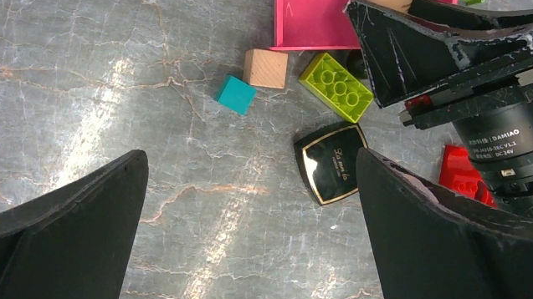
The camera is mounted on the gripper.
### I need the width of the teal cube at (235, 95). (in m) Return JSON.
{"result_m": 0.028}

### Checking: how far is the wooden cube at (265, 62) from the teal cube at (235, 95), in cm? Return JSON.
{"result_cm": 3.7}

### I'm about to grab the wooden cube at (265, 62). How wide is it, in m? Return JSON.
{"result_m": 0.035}

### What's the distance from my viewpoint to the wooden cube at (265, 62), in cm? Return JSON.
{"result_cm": 29.7}

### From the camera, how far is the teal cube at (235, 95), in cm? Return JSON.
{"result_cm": 29.8}

